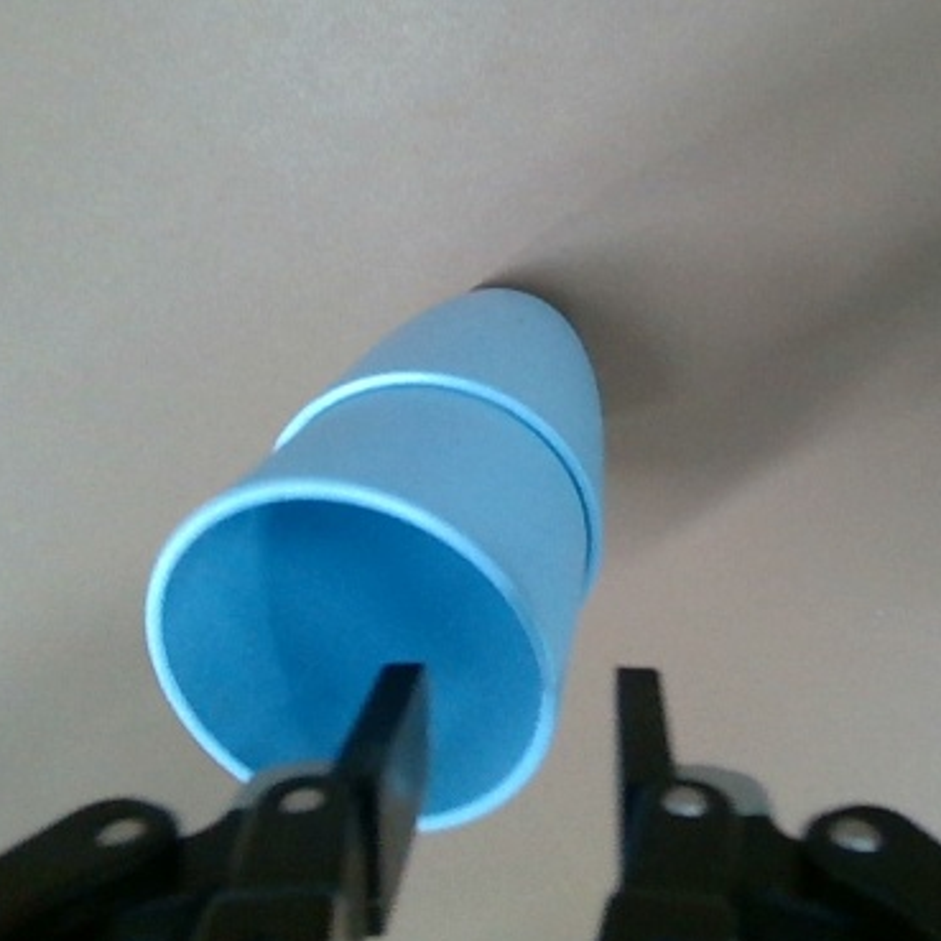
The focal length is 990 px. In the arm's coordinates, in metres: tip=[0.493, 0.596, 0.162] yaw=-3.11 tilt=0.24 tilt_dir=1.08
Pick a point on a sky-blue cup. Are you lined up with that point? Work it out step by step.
Sky-blue cup: at (348, 567)
Spot straight below the gripper: (545, 650)
Gap right in the picture ~ -0.060 m
Gap up in the picture ~ -0.017 m, ignoring height (the point only appears above the landing spot because of the viewpoint)
Picture right, in the arm's axes = (cos(yaw), sin(yaw)) = (cos(-3.11), sin(-3.11)) = (-1.000, -0.032)
Picture up, in the arm's axes = (-sin(yaw), cos(yaw)) = (0.032, -1.000)
Move = gap right * picture right + gap up * picture up = -0.060 * (-1.000, -0.032) + (-0.017) * (0.032, -1.000) = (0.059, 0.019) m
Target = tip + move = (0.493, 0.596) + (0.059, 0.019) = (0.552, 0.615) m
Distance to move = sqrt(0.059**2 + 0.019**2) = 0.062 m
Lined up (within 0.02 m)? 0.062 >= 0.02, so no
